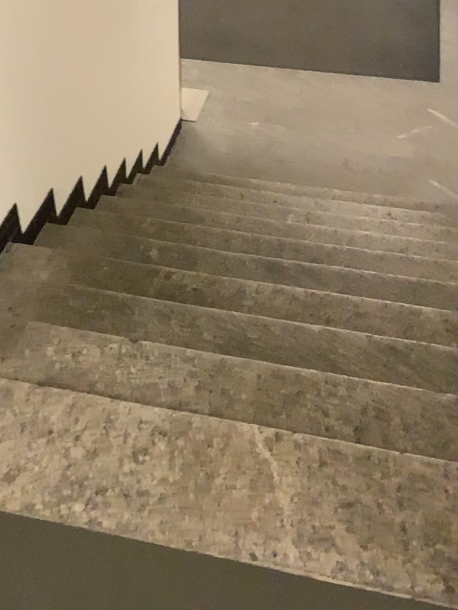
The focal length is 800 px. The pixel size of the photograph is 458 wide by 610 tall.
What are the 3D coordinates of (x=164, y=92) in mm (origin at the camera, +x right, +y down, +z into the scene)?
(-398, -1312, 4846)

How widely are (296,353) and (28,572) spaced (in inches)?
39.4

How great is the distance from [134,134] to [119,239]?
1.36 meters

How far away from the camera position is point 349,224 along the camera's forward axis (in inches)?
146

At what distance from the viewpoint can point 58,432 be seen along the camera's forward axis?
1656 millimetres

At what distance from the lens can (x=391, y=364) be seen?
7.20 feet

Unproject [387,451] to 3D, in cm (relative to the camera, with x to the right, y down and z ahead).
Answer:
(32, 29, 166)

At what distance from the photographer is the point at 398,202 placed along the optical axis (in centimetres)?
426

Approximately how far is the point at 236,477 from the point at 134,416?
0.82 ft

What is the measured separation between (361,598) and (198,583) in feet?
0.92

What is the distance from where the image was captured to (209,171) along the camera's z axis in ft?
14.6

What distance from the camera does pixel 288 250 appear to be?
125 inches

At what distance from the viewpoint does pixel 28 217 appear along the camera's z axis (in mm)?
2934

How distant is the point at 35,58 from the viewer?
273cm

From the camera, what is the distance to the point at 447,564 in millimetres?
1491

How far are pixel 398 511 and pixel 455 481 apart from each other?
15cm

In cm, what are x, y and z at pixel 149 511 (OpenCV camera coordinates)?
(-15, 39, 154)

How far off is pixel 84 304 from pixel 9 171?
2.12ft
